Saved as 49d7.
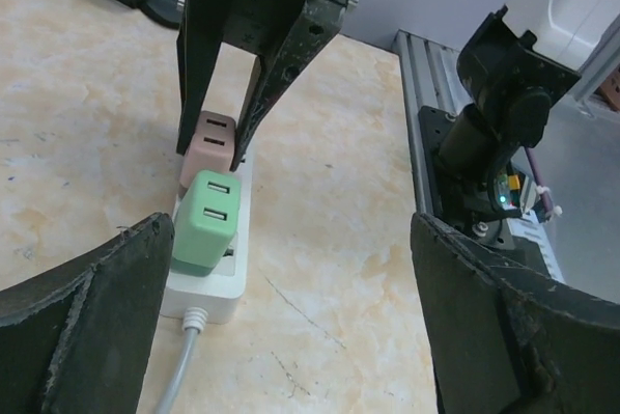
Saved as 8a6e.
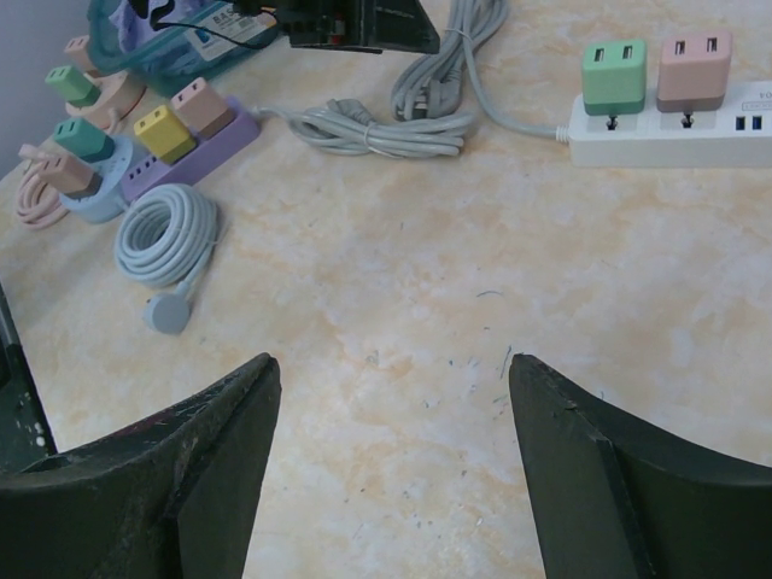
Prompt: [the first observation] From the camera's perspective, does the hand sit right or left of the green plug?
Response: Right

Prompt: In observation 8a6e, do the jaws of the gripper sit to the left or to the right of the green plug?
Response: Left

